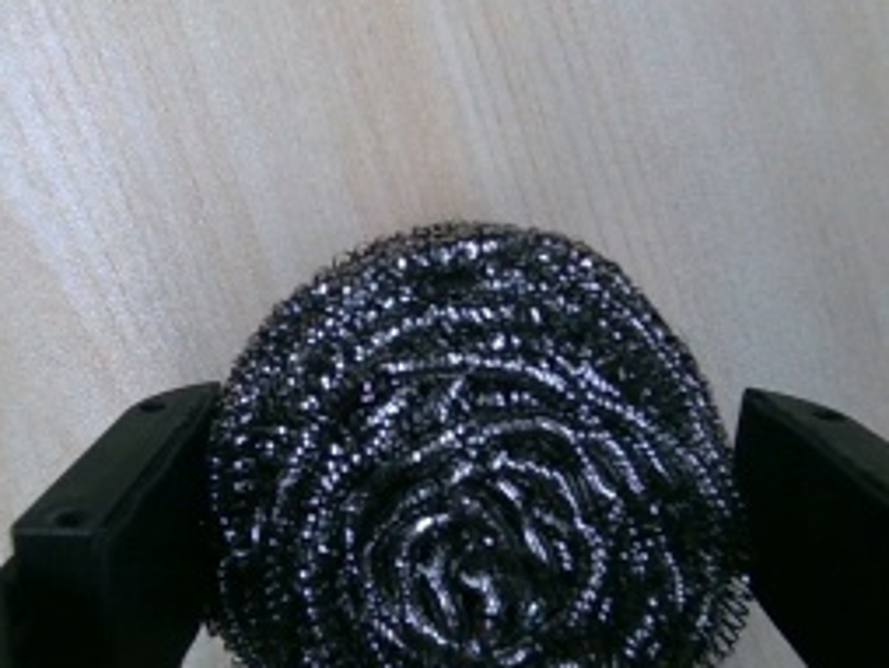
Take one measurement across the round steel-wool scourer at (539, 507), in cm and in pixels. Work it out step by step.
Real span ~ 4.8 cm
Edges: (215, 507), (740, 507)
Span in the image = 740 - 215 = 525 px
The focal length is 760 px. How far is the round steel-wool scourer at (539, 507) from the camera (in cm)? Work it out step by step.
Distance from the camera = focal length * real span / span in the image = 760 * 4.8 / 525 = 6.9 cm
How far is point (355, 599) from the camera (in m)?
0.07
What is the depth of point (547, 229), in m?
0.11
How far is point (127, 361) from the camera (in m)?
0.11
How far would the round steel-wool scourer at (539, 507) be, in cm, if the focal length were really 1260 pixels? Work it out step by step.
Distance from the camera = focal length * real span / span in the image = 1260 * 4.8 / 525 = 11.5 cm
